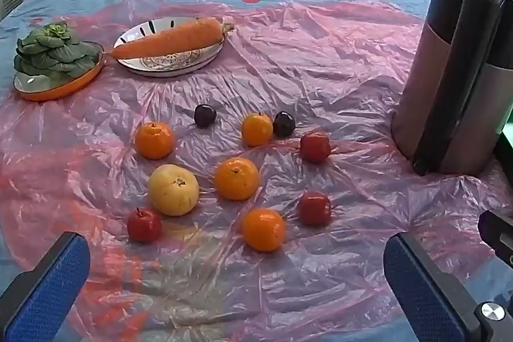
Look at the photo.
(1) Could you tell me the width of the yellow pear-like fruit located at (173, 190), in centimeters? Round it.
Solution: 5 cm
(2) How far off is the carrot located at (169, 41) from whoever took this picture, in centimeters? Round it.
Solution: 54 cm
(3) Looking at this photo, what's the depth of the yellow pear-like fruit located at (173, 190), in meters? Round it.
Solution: 0.33 m
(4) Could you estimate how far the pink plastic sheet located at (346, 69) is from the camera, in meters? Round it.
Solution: 0.49 m
